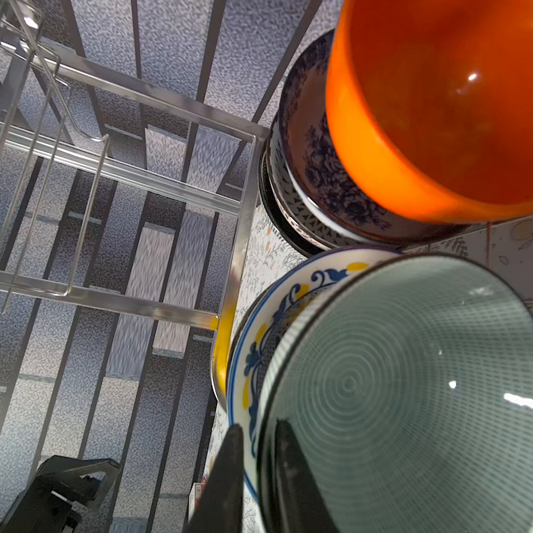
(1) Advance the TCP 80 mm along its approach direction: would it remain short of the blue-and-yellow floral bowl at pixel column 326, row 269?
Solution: No
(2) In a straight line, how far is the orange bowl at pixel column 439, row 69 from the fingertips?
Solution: 174 mm
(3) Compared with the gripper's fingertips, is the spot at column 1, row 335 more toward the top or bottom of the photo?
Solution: Top
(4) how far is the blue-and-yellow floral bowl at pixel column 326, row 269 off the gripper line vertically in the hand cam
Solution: Up by 25 mm
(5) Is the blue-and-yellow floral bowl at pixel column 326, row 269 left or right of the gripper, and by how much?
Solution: Right by 33 mm
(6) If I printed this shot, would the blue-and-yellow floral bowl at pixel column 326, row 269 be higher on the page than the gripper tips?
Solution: Yes
